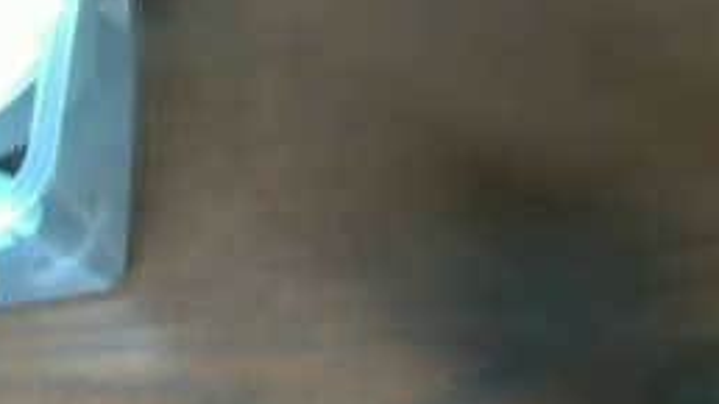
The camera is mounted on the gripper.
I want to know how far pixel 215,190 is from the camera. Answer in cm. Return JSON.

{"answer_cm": 33.8}

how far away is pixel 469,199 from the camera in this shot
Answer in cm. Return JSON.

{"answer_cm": 32.5}

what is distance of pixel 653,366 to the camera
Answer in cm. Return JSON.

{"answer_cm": 29.7}

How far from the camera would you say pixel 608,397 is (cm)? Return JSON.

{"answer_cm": 29.5}

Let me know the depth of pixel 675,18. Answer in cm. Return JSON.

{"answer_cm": 34.3}

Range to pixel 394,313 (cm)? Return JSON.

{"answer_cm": 31.3}

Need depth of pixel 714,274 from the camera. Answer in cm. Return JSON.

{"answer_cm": 30.5}

